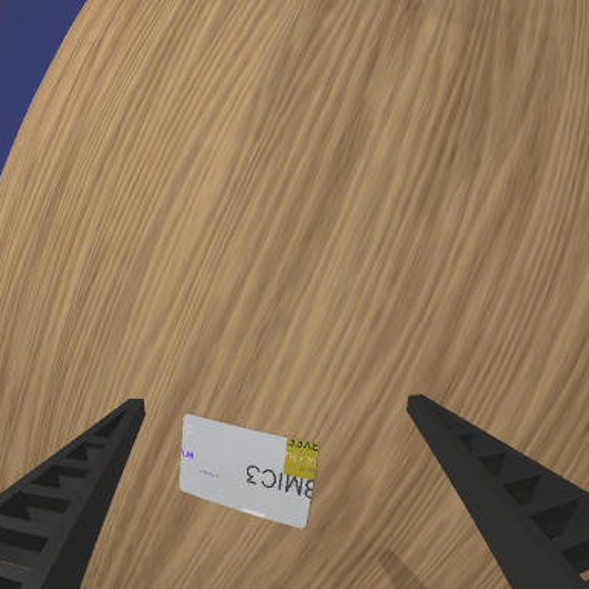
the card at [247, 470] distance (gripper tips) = 0.115 m
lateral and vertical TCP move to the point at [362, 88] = right: 0.056 m, then up: 0.132 m
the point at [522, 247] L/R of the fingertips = right
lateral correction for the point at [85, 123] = left: 0.149 m
